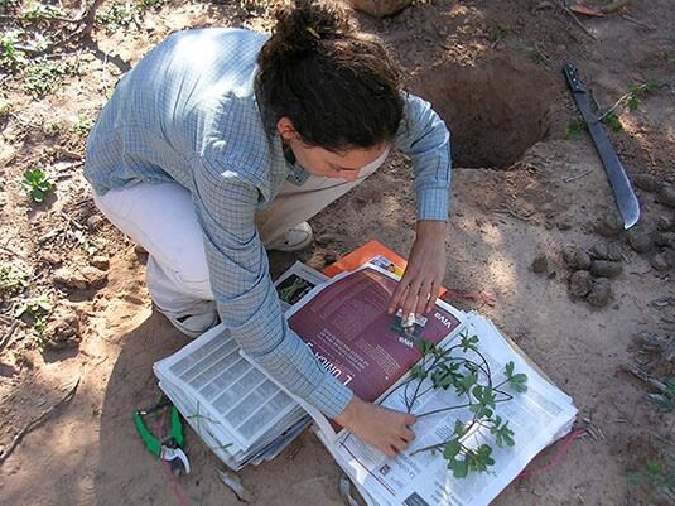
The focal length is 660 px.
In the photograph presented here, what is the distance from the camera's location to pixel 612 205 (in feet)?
8.58

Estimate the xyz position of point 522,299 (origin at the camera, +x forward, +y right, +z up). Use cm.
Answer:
(234, 66, -17)

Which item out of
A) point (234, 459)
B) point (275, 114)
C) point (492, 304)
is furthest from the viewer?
point (492, 304)

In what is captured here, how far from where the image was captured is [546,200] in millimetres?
2652

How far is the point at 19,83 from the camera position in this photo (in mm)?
3170

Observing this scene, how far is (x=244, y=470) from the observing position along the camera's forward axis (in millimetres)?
1934

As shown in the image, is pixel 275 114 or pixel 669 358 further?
pixel 669 358

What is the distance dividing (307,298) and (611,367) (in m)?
1.02

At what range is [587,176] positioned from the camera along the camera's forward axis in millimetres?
2724

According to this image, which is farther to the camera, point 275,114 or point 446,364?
point 446,364

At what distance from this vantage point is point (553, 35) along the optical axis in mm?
3241

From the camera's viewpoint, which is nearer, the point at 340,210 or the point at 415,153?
the point at 415,153

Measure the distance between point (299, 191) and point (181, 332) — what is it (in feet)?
2.11

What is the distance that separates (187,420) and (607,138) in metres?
2.09

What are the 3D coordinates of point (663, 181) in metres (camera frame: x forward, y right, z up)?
(2.71, 1.34, 0.30)

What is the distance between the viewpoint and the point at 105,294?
7.97 feet

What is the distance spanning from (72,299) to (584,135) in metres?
2.22

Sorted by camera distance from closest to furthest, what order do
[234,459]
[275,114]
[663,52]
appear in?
[275,114] < [234,459] < [663,52]

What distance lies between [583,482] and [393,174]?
1.41 metres

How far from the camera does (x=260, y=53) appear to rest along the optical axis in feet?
4.91

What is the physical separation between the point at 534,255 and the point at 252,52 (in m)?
1.33

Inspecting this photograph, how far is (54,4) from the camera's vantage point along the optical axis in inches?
141

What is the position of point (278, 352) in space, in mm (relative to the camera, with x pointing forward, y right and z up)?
(1643, -148, -249)
